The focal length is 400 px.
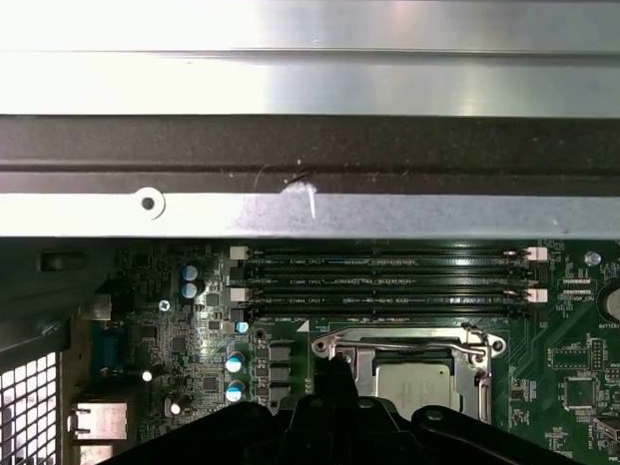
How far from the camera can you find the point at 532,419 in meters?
0.208

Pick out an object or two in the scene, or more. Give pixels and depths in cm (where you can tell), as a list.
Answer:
- thin wire locking lever (401, 347)
- cpu cover (336, 344): 20.5 cm

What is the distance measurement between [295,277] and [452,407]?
0.105 metres

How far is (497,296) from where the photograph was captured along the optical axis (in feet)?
0.678

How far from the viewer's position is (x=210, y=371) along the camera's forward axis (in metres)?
0.206

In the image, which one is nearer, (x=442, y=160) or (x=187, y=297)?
(x=442, y=160)

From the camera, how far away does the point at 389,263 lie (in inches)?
8.20

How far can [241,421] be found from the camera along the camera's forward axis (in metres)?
0.098

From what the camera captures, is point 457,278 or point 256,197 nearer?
point 256,197

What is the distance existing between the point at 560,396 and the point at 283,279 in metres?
0.161

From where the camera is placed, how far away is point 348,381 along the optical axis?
13.3cm

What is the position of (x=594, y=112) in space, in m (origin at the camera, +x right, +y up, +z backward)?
(0.044, 0.019, -0.061)

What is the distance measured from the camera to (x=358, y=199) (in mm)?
60

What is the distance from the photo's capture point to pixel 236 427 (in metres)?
0.096

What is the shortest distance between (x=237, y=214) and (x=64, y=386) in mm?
165

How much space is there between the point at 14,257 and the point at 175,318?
0.108 meters

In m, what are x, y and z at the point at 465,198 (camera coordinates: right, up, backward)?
(0.024, 0.005, -0.061)
